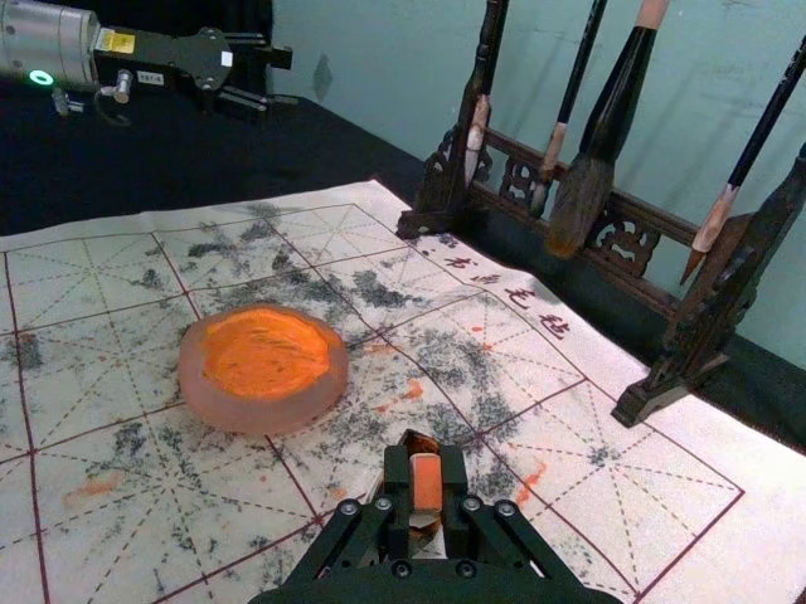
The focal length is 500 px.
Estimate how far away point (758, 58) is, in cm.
34.5
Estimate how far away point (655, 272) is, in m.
0.423
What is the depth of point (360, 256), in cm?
42.1
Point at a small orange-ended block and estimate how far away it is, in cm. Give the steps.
Position in the image: (426, 464)
Edge pixels: (424, 453), (428, 512)
Size in pixels = sqrt((428 - 424)^2 + (512 - 453)^2) = 59 px
Physical size ≈ 1.7 cm
Depth = focal length * physical size / size in pixels = 500 * 1.7 / 59 = 14.4 cm
